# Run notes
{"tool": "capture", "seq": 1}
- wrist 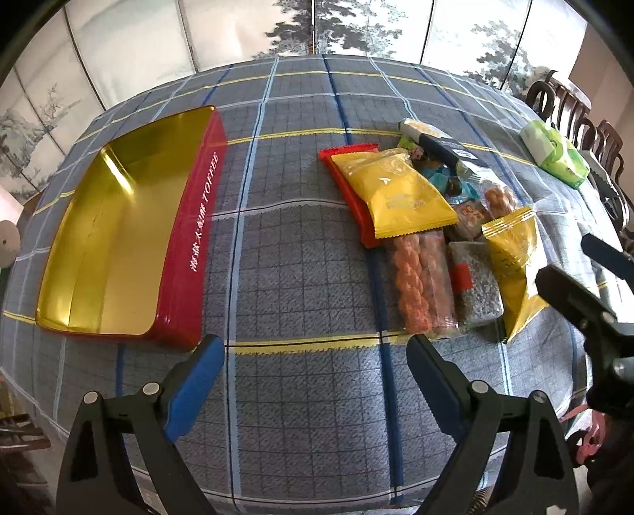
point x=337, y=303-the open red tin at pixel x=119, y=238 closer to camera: Point x=337, y=303.
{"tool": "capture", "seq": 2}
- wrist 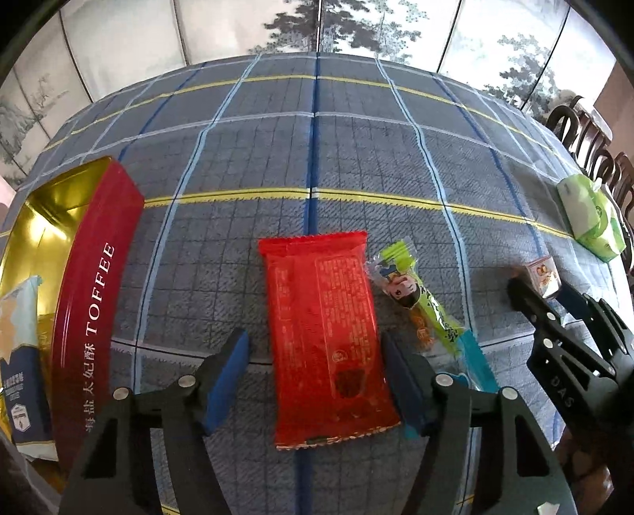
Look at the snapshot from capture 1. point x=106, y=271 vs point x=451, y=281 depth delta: 26 mm.
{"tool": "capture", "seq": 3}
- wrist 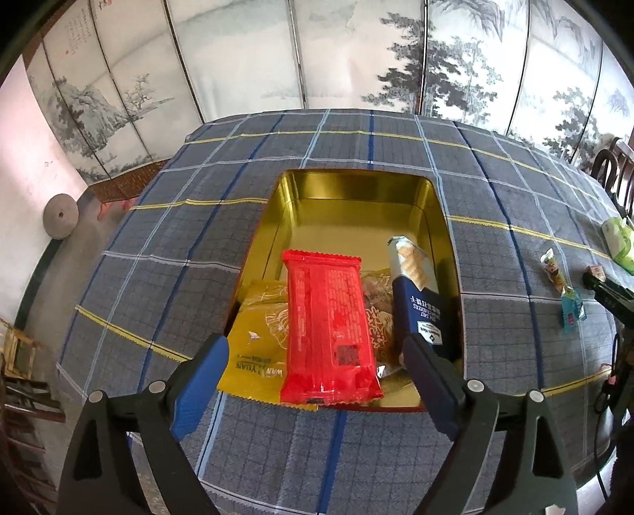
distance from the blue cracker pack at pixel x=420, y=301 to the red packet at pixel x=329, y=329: 77 mm.
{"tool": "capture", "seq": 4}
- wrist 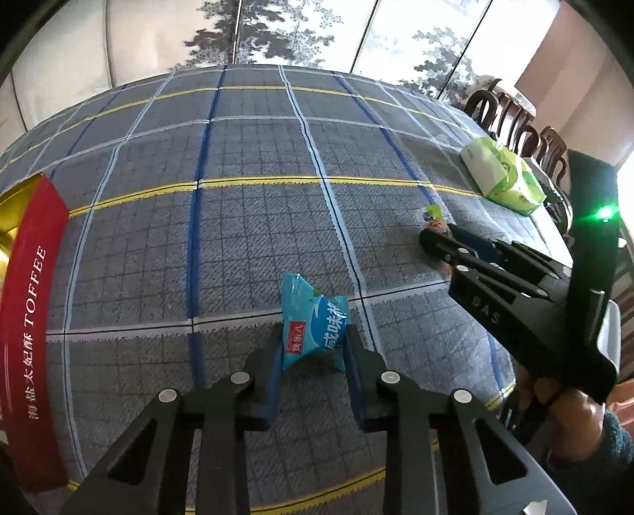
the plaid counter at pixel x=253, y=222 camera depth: 161 mm.
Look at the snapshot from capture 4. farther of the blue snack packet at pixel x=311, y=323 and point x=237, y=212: Point x=237, y=212.
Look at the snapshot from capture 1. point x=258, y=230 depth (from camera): 187 mm.
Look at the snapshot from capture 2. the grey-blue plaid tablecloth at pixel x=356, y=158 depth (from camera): 179 mm.
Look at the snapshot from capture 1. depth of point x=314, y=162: 219 mm.
